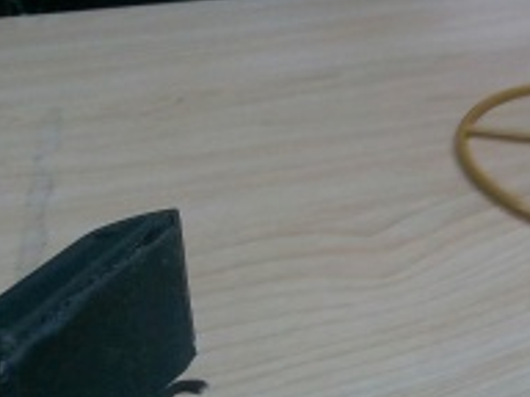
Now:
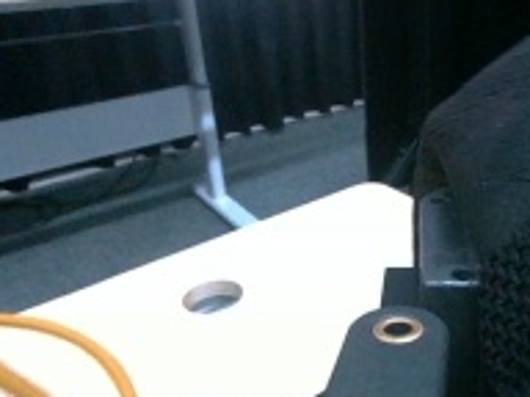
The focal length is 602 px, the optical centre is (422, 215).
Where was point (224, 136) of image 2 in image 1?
hidden
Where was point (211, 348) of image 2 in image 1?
out of view
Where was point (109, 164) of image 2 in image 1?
hidden
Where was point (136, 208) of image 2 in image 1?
hidden
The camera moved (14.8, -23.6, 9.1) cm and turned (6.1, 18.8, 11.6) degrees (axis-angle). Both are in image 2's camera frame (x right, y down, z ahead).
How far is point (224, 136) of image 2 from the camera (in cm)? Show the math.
In image 1: hidden, so can't triangulate
Depth by eye ~ 241.0 cm
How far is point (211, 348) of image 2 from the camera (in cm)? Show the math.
In image 1: out of view, so can't triangulate
Depth by eye ~ 44.9 cm
